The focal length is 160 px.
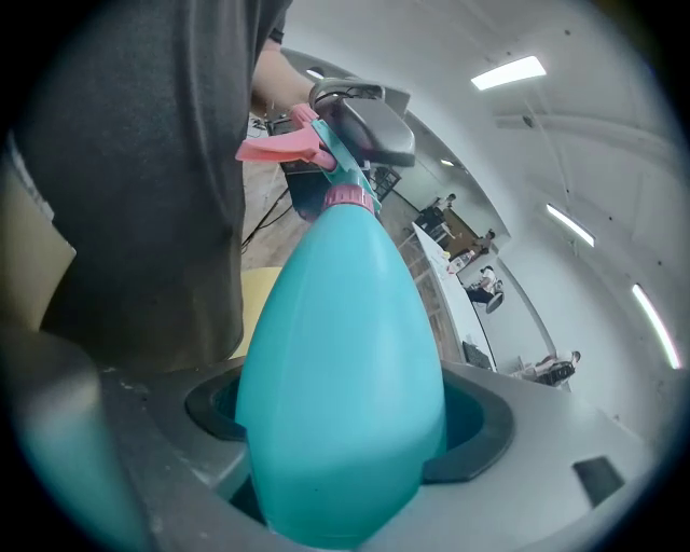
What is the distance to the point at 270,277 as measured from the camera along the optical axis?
503 mm

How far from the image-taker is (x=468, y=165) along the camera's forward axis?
2.959 m

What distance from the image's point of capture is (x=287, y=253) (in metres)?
1.822
